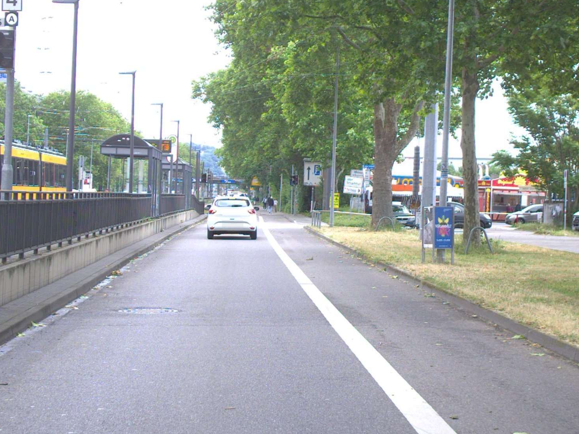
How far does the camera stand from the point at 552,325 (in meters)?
14.7

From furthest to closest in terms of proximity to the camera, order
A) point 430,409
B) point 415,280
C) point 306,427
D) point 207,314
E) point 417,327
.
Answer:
point 415,280, point 207,314, point 417,327, point 430,409, point 306,427

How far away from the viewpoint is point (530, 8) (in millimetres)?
32792

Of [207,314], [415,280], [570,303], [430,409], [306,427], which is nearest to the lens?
[306,427]

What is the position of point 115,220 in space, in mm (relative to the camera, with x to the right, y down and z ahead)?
(-3957, 74, 30568)

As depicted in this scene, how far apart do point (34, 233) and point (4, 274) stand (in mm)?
2804

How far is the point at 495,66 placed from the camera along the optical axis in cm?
3570

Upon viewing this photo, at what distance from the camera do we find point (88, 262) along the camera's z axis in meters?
24.4

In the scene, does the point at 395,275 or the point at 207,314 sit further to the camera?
the point at 395,275

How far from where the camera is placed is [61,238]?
21505 mm

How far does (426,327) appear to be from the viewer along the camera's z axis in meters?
16.1

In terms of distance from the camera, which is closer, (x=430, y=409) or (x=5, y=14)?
(x=430, y=409)

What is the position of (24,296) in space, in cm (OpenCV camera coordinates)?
(-341, 102, 1725)

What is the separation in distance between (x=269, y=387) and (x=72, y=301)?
25.9 ft

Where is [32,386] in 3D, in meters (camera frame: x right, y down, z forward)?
(-2.07, 1.36, 10.77)

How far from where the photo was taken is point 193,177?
238 ft

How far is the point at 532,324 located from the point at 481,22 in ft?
58.7

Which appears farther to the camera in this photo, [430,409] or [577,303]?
[577,303]

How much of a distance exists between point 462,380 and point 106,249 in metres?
16.8

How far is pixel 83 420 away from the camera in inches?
362

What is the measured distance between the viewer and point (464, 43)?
31568 millimetres

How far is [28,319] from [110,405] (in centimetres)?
560

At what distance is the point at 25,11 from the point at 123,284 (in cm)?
623
